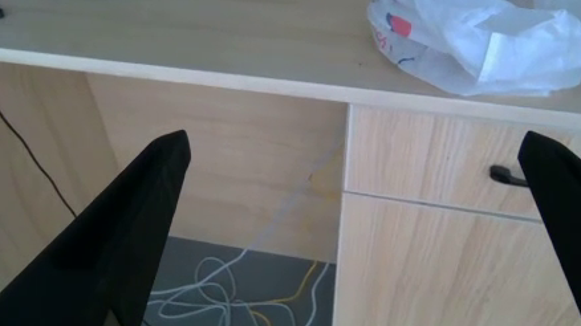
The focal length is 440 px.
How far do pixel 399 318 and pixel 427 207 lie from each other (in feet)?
0.741

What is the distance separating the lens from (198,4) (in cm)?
56.8

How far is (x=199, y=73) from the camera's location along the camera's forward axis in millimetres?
431

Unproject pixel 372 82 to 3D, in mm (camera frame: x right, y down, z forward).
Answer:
(78, -74, 406)

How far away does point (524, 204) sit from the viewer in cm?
43.6

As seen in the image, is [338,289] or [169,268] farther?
[169,268]

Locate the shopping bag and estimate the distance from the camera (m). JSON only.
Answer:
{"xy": [494, 13], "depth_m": 0.326}

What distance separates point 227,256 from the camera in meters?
1.284

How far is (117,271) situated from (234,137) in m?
0.951

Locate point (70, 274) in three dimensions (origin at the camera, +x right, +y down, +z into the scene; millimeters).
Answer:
(-39, 20, 81)

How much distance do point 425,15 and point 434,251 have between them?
0.928ft

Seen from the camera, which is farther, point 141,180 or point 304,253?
point 304,253

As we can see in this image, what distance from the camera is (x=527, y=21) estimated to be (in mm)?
312

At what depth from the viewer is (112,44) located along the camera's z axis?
1.578 ft

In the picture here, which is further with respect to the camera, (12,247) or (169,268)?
(169,268)

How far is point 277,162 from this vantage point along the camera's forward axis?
41.23 inches

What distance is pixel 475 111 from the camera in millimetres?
381

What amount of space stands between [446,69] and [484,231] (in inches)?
7.95
